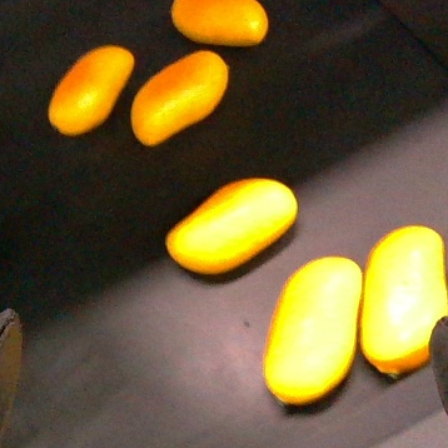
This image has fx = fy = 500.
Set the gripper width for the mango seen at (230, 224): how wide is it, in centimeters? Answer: 6.3
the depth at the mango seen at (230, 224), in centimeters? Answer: 39.1
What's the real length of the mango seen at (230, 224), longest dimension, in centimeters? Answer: 10.6
